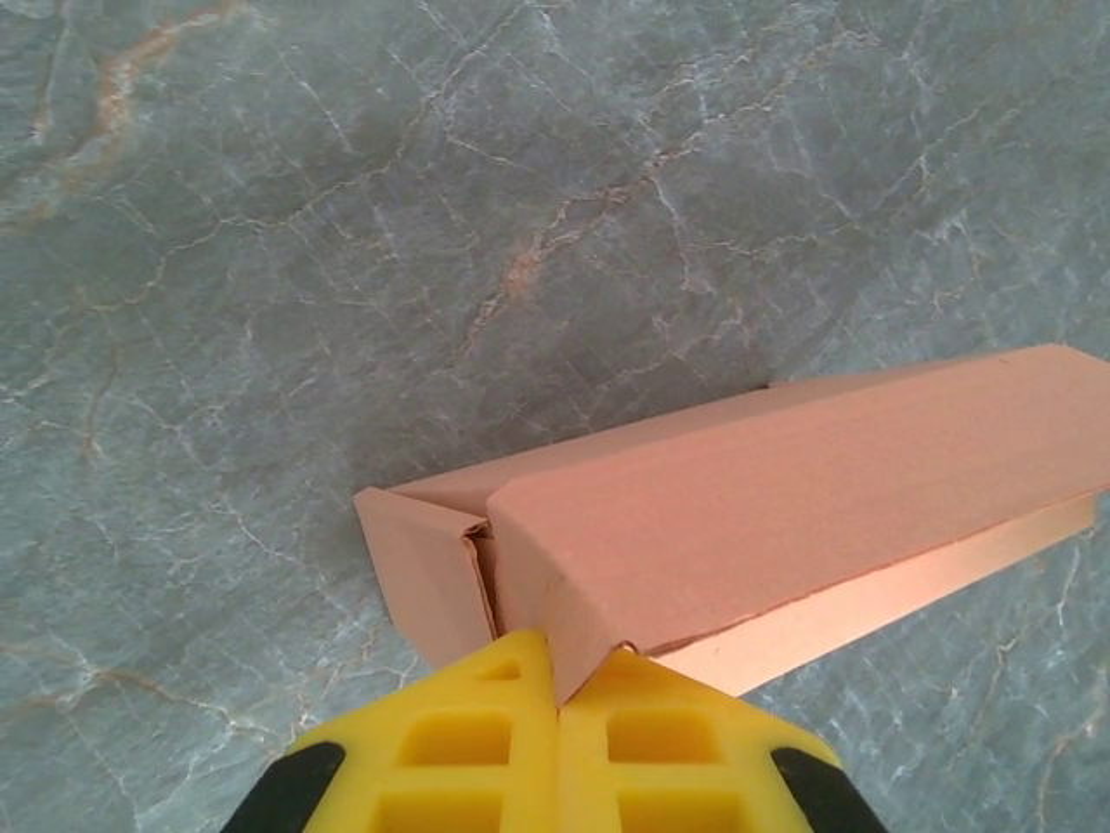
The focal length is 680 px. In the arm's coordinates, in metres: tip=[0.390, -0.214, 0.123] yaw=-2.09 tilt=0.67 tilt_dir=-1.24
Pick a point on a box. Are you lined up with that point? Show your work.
Box: at (781, 504)
Where the gripper would land, going straight down: (465, 611)
Offset right in the picture ≈ 0.046 m
Offset up in the picture ≈ 0.019 m
Picture right, in the arm's axes = (cos(yaw), sin(yaw)) = (cos(-2.09), sin(-2.09)) = (-0.496, -0.868)
Picture up, in the arm's axes = (-sin(yaw), cos(yaw)) = (0.868, -0.496)
Move = offset right × picture right + offset up × picture up = 0.046 × (-0.496, -0.868) + 0.019 × (0.868, -0.496) = (-0.006, -0.049) m
Goal = tip + move = (0.390, -0.214) + (-0.006, -0.049) = (0.384, -0.263) m
Distance to move = √((-0.006)² + (-0.049)²) = 0.049 m
Lined up (within 0.02 m)? 0.049 ≥ 0.02, so no
